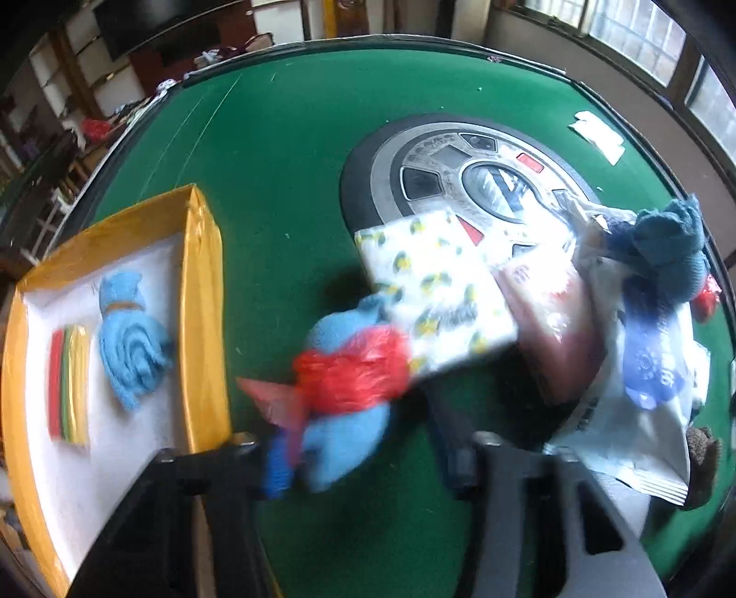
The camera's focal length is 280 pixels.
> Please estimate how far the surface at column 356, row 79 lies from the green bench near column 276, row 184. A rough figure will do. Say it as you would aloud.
twenty centimetres
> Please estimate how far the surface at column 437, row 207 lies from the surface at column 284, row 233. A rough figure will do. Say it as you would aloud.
nine centimetres
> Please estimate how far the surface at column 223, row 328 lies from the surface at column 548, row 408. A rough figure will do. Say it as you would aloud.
seventeen centimetres
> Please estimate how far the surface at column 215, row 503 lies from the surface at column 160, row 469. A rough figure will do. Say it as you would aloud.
three centimetres
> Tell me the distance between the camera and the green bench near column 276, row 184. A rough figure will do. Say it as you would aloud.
seventeen centimetres
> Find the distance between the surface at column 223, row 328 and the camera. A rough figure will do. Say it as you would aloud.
thirteen centimetres
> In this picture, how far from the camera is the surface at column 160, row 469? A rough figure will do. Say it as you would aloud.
six centimetres
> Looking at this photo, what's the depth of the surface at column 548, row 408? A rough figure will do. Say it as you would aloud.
eleven centimetres
